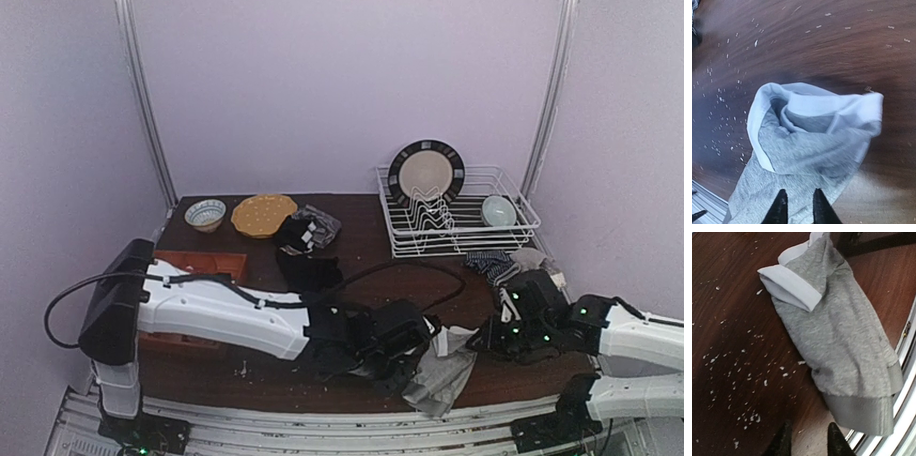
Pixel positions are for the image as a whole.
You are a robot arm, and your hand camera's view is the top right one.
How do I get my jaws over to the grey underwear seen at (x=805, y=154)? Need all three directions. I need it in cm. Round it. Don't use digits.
right: zero centimetres, up: one centimetre and forward: three centimetres

